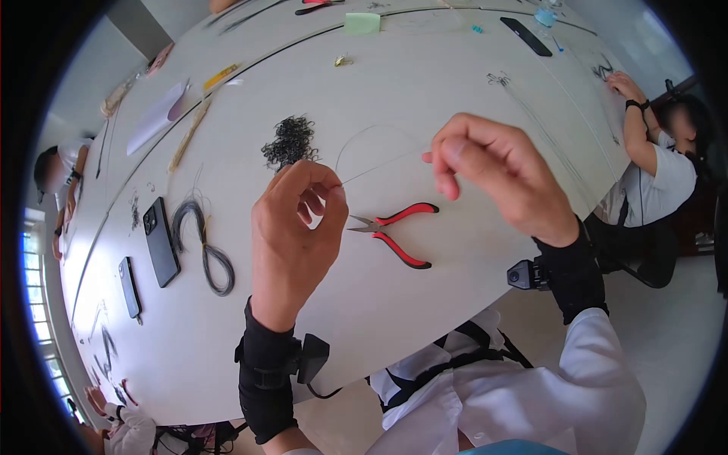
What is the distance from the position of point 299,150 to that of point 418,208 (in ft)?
0.623

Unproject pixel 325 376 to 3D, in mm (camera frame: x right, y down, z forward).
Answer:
(-80, 204, 296)

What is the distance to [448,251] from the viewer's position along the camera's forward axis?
0.994ft

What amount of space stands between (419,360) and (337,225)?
36.7 cm

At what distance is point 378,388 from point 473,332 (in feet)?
0.791

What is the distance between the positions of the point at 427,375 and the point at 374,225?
0.297m

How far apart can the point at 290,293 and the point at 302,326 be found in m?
0.165

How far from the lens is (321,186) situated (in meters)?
0.205

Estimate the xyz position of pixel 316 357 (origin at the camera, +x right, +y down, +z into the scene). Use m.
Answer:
(-0.068, 0.127, 0.221)

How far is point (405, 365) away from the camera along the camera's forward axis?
43.1 centimetres

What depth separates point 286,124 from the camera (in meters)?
0.310

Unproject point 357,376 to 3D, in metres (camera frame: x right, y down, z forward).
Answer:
(-0.032, 0.201, 0.298)

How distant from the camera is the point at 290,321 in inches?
6.90

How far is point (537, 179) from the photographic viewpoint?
125mm

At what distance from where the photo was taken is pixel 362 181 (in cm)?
30.4

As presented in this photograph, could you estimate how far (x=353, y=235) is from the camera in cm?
30.3

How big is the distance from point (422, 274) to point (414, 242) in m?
0.044

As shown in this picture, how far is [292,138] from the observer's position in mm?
306
